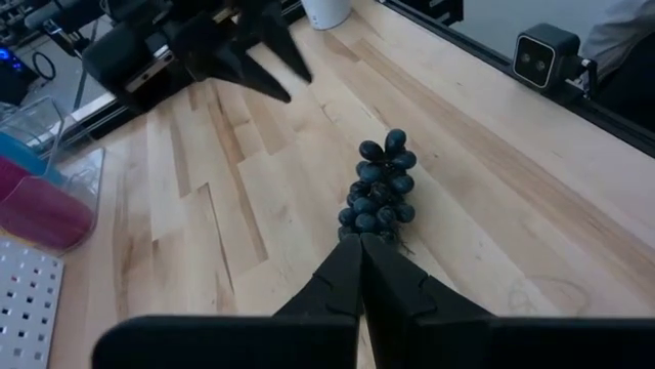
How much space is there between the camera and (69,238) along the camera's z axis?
43.1cm

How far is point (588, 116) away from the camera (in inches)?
11.65

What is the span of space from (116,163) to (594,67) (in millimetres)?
636

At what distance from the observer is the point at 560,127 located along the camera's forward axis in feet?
0.985

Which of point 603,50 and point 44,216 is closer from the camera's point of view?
point 44,216

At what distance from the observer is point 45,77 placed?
3798 millimetres

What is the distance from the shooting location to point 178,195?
43.4 centimetres

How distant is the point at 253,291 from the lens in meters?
0.312

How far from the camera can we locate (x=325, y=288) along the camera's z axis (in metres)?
0.068

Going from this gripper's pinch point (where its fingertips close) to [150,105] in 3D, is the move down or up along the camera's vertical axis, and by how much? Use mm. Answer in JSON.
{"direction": "up", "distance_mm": 82}

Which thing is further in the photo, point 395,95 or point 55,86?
point 55,86

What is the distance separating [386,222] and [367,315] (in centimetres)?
17.6

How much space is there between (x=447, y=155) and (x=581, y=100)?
131 mm

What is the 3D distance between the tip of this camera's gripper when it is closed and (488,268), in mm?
187

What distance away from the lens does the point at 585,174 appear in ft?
0.878

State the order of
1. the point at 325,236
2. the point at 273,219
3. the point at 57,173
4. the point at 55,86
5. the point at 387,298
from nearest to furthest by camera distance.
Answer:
the point at 387,298 → the point at 325,236 → the point at 273,219 → the point at 57,173 → the point at 55,86

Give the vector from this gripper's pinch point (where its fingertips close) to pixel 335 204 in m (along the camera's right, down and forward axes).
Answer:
(-0.005, -0.002, 0.229)

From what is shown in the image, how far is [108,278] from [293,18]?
0.515m

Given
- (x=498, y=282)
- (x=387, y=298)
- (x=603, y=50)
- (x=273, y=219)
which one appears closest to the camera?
(x=387, y=298)

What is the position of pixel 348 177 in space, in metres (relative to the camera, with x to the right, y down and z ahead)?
(0.019, -0.010, 0.353)

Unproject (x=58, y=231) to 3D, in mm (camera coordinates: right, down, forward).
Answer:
(-346, 55, 418)

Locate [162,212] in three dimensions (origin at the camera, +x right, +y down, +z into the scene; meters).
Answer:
(-0.216, 0.032, 0.424)

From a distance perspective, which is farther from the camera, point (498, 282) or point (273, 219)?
point (273, 219)

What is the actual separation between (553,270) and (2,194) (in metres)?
0.542

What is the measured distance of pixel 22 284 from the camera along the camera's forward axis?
0.363 metres

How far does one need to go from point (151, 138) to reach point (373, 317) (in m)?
0.562

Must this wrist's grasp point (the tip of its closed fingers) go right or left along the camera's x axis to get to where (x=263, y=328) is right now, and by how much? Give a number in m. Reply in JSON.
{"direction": "left", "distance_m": 0.017}
